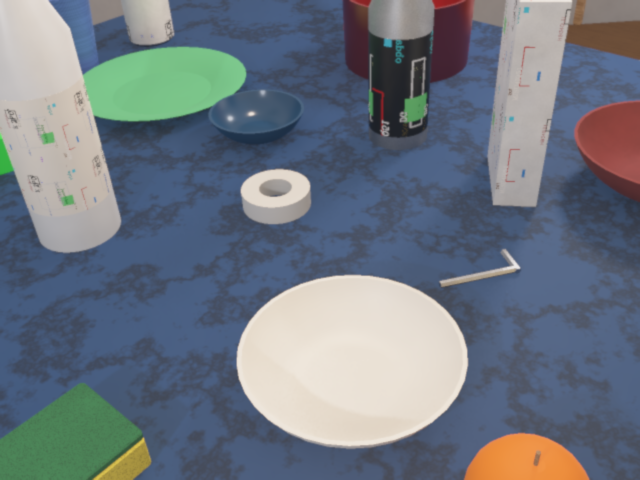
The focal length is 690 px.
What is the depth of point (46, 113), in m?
0.55
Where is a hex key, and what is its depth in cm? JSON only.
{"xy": [484, 274], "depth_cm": 57.1}
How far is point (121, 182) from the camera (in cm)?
72.0
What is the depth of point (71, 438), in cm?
42.3
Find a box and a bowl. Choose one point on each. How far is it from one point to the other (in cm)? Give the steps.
Box: pixel (525, 97), depth ≈ 58.7 cm
Bowl: pixel (352, 361), depth ≈ 50.2 cm
Gap in the image plane ≈ 25.8 cm
Depth gap = 58.7 − 50.2 = 8.5 cm
Straight-line distance = √(gap in the image plane² + depth gap²) = √(25.8² + 8.5²) = 27.2 cm
